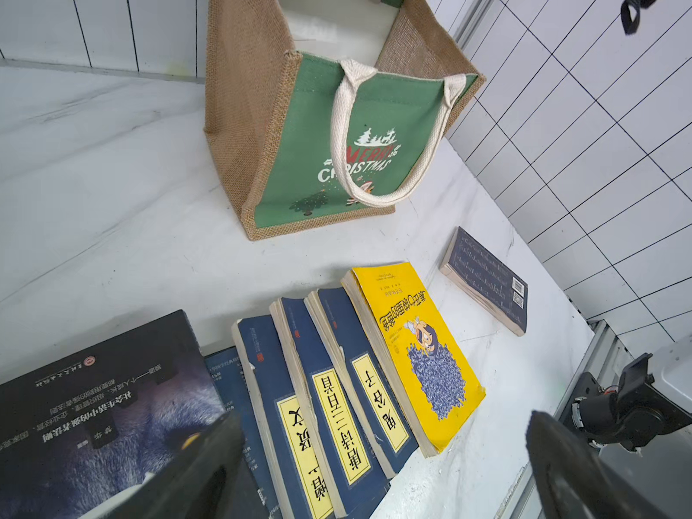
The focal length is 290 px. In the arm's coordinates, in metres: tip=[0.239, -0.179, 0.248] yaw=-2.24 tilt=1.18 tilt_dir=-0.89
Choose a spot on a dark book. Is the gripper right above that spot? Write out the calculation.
Dark book: at (60, 440)
Spot straight below the gripper: (267, 469)
Offset right in the picture ≈ -0.133 m
Offset up in the picture ≈ 0.011 m
Picture right, in the arm's axes = (cos(yaw), sin(yaw)) = (cos(-2.24), sin(-2.24)) = (-0.620, -0.784)
Picture up, in the arm's axes = (-sin(yaw), cos(yaw)) = (0.784, -0.620)
Move = offset right × picture right + offset up × picture up = -0.133 × (-0.620, -0.784) + 0.011 × (0.784, -0.620) = (0.091, 0.097) m
New position = tip + move = (0.239, -0.179) + (0.091, 0.097) = (0.330, -0.082) m
Distance to move = √(0.091² + 0.097²) = 0.133 m
Lined up (within 0.02 m)? 0.133 ≥ 0.02, so no
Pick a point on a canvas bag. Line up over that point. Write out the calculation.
Canvas bag: at (302, 112)
Spot straight below the gripper: (267, 469)
Offset right in the picture ≈ -0.049 m, after correcting for the viewing angle (in raw pixels, the point is right of the landing spot)
Offset up in the picture ≈ 0.223 m
Picture right, in the arm's axes = (cos(yaw), sin(yaw)) = (cos(-2.24), sin(-2.24)) = (-0.620, -0.784)
Picture up, in the arm's axes = (-sin(yaw), cos(yaw)) = (0.784, -0.620)
Move = offset right × picture right + offset up × picture up = -0.049 × (-0.620, -0.784) + 0.223 × (0.784, -0.620) = (0.205, -0.100) m
New position = tip + move = (0.239, -0.179) + (0.205, -0.100) = (0.444, -0.279) m
Distance to move = √(0.205² + (-0.100)²) = 0.228 m
Lined up already (within 0.02 m)? 0.228 ≥ 0.02, so no
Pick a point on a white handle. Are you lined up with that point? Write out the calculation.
White handle: at (360, 72)
Spot straight below the gripper: (267, 469)
Offset right in the picture ≈ -0.017 m, after correcting for the viewing angle (in raw pixels, the point is right of the landing spot)
Offset up in the picture ≈ 0.228 m
Picture right, in the arm's axes = (cos(yaw), sin(yaw)) = (cos(-2.24), sin(-2.24)) = (-0.620, -0.784)
Picture up, in the arm's axes = (-sin(yaw), cos(yaw)) = (0.784, -0.620)
Move = offset right × picture right + offset up × picture up = -0.017 × (-0.620, -0.784) + 0.228 × (0.784, -0.620) = (0.189, -0.128) m
New position = tip + move = (0.239, -0.179) + (0.189, -0.128) = (0.428, -0.307) m
Distance to move = √(0.189² + (-0.128)²) = 0.228 m
Lined up (within 0.02 m)? 0.228 ≥ 0.02, so no
